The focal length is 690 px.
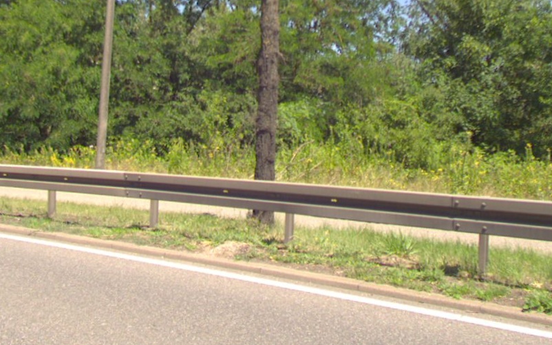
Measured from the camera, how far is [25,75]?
23401 millimetres

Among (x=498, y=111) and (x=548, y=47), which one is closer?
(x=548, y=47)

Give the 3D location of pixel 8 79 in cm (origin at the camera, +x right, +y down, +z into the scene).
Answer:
(-957, -321, 2359)

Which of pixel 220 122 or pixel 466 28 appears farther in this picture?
pixel 466 28

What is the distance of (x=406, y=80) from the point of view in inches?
943

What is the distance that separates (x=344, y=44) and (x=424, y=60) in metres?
4.41

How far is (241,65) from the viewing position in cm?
2356

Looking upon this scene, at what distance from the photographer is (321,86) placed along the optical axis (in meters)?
27.3

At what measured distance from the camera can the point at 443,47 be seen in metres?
24.7

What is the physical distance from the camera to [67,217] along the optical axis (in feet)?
31.6

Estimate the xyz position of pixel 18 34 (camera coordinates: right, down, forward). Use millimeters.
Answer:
(-10104, -5234, 25835)

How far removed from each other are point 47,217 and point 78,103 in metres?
16.1

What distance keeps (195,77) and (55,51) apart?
9051 mm

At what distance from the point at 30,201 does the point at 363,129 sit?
9.13m

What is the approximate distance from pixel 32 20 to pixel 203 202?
22118 millimetres

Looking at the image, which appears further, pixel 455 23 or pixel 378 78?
pixel 455 23

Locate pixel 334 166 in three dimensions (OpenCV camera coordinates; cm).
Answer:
(130, -15, 1582)

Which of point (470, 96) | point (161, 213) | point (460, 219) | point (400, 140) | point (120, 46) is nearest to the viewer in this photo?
point (460, 219)

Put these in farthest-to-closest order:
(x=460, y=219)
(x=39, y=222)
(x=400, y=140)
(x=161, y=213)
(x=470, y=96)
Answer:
(x=470, y=96)
(x=400, y=140)
(x=161, y=213)
(x=39, y=222)
(x=460, y=219)

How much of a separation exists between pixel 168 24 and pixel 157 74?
156 inches

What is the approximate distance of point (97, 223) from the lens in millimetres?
9287

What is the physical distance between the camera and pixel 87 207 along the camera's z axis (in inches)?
429

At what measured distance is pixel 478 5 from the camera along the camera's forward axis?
24.5 m
